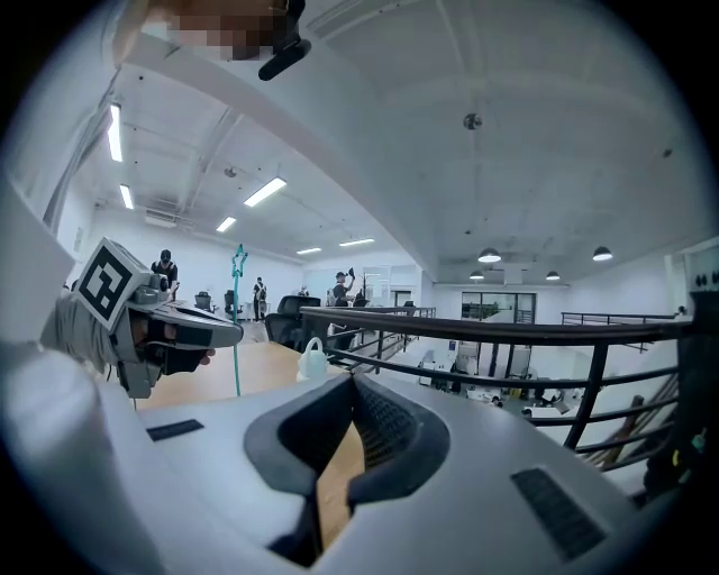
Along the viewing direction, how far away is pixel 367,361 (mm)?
804 millimeters
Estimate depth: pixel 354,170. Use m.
1.320 meters
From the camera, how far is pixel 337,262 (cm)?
585.6 centimeters
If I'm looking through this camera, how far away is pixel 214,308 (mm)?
4590 millimeters
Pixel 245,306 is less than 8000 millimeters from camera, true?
yes
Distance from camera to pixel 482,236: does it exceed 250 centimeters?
yes
